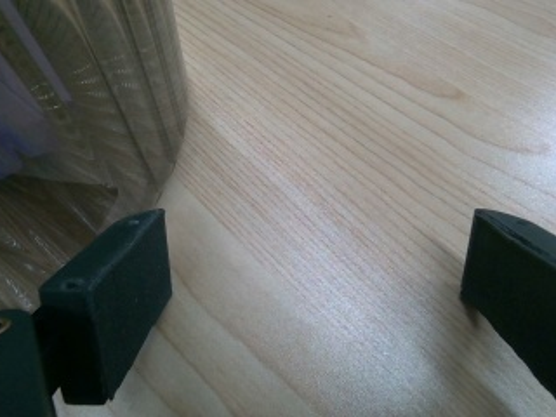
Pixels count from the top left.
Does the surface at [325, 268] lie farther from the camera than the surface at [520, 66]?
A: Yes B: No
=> B: No
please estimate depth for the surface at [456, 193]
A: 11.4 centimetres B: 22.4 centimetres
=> A: 11.4 centimetres
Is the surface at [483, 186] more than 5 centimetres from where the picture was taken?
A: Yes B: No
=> A: Yes
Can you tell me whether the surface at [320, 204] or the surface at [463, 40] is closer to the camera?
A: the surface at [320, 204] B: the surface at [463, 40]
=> A: the surface at [320, 204]
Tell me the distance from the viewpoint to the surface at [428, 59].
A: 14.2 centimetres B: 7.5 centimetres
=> A: 14.2 centimetres
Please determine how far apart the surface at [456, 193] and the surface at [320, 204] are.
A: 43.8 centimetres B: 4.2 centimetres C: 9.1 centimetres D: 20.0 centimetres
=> B: 4.2 centimetres
